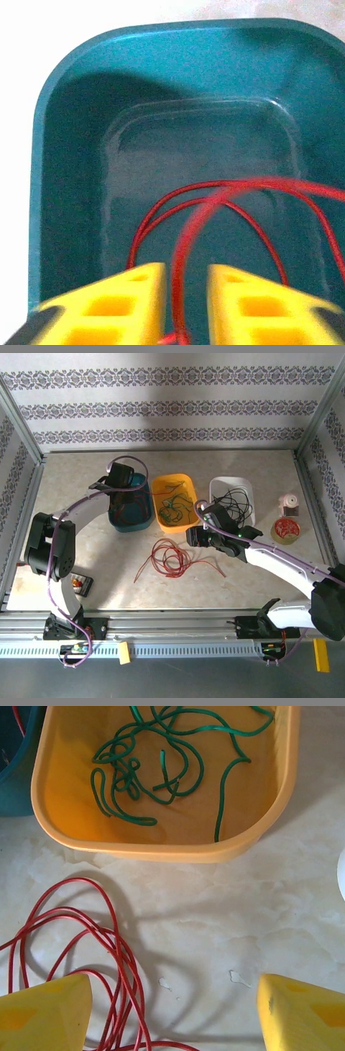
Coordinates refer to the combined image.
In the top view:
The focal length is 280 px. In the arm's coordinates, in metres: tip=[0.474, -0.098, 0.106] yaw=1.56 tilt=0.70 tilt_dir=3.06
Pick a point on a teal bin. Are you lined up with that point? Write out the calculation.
Teal bin: at (52, 86)
Going straight down, the gripper lands at: (177, 262)
Offset right in the picture ≈ -0.062 m
Offset up in the picture ≈ 0.081 m
Picture right, in the arm's axes = (cos(yaw), sin(yaw)) = (cos(1.56), sin(1.56)) = (0.011, 1.000)
Picture up, in the arm's axes = (-sin(yaw), cos(yaw)) = (-1.000, 0.011)
Move = offset right × picture right + offset up × picture up = -0.062 × (0.011, 1.000) + 0.081 × (-1.000, 0.011) = (-0.082, -0.061) m
Goal = tip + move = (0.474, -0.098) + (-0.082, -0.061) = (0.392, -0.159) m
Distance to move = √((-0.082)² + (-0.061)²) = 0.102 m
Lined up (within 0.02 m)? 0.102 ≥ 0.02, so no
